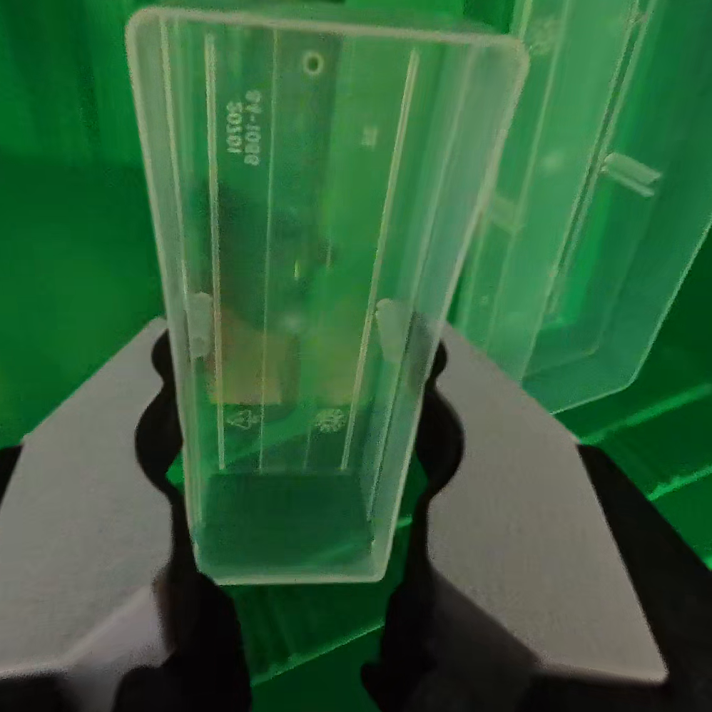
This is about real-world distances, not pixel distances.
[request] Calculate the distance from point <514, 661> to point <228, 43>.
[reply] 10.9 centimeters
[request] Calculate the distance from point <392, 507> to point <290, 638>.
[reply] 6.7 centimeters
[request] Calculate the distance from point <643, 135> to point <496, 76>.
[reply] 10.5 centimeters
